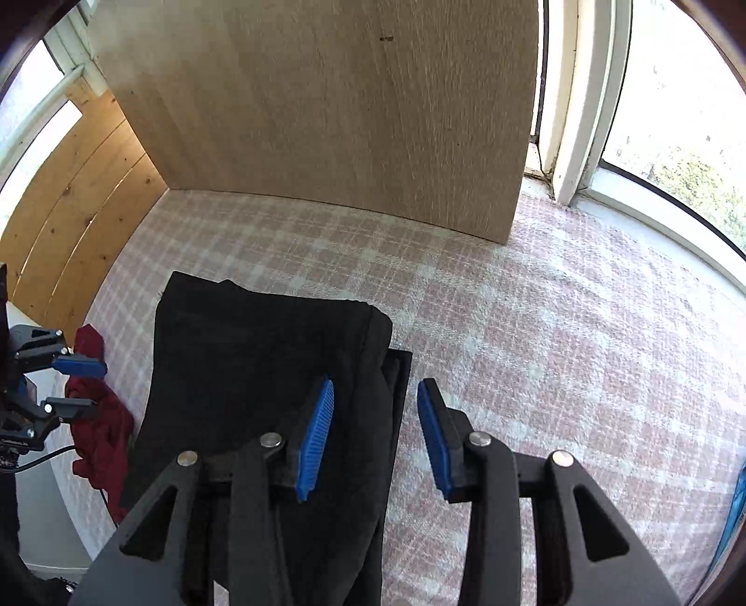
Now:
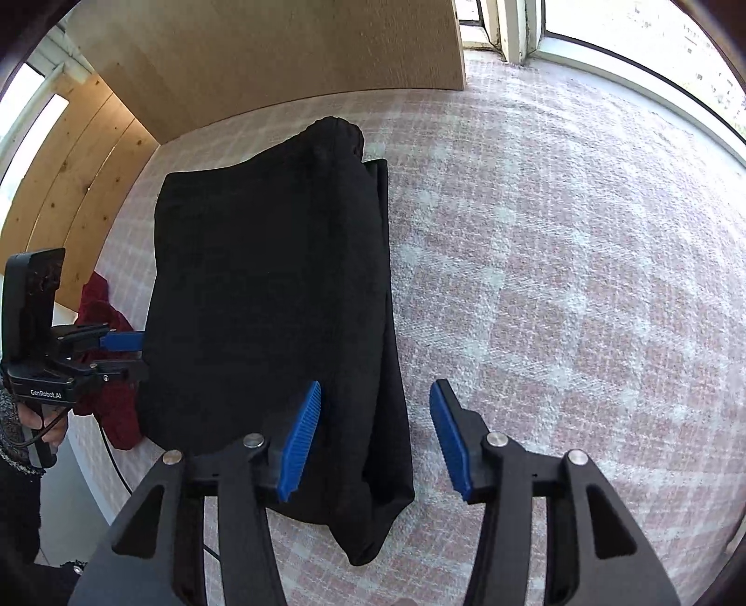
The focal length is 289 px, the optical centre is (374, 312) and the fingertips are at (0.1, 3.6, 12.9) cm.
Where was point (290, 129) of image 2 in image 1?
[309, 249]
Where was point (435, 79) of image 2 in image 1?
[481, 229]
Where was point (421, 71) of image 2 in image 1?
[468, 216]
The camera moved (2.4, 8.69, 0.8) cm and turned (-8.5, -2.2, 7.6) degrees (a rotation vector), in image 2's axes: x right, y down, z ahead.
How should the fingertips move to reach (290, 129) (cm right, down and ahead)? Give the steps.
Same point in image 1: (309, 249)
Lens distortion: too large to triangulate
Estimated depth ≈ 21.5 cm
Right of the camera ≈ -7.6 cm
Down from the camera ≈ -16.6 cm
From the fingertips = (right, down, depth) − fingertips = (-7.6, -16.6, 21.5) − (0.1, 3.6, 12.9) = (-7.7, -20.2, 8.6) cm
If I closed now, would that point be between the fingertips? no
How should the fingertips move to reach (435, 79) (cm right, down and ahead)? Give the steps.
Same point in image 1: (481, 229)
Lens distortion: too large to triangulate
Estimated depth ≈ 16.9 cm
Right of the camera ≈ 4.8 cm
Down from the camera ≈ -18.4 cm
From the fingertips = (right, down, depth) − fingertips = (4.8, -18.4, 16.9) − (0.1, 3.6, 12.9) = (4.7, -22.0, 4.0) cm
If I closed now, would that point be between the fingertips? no
